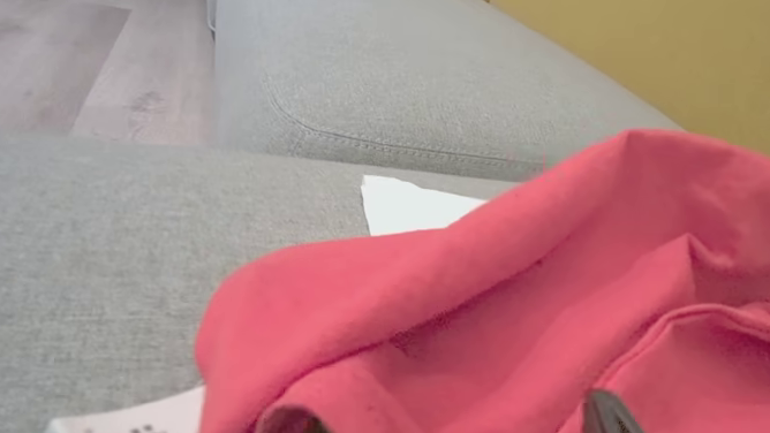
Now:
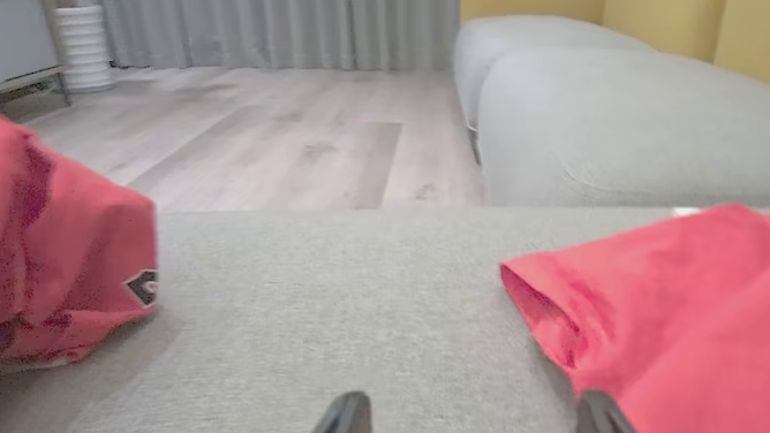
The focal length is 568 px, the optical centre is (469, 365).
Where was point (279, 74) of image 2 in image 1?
out of view
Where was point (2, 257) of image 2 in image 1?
out of view
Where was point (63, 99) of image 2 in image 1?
out of view
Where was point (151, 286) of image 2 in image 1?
out of view
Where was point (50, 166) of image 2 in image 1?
out of view
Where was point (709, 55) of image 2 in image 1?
out of view
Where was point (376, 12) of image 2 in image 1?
out of view
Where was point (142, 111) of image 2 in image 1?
out of view
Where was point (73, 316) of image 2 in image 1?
out of view
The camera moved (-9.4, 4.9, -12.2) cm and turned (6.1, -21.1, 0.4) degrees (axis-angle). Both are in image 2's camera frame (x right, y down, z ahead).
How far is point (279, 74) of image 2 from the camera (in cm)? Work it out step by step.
In image 1: out of view, so can't triangulate
Estimated depth ≈ 316.7 cm
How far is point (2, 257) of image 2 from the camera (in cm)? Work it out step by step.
In image 1: out of view, so can't triangulate
Estimated depth ≈ 20.8 cm
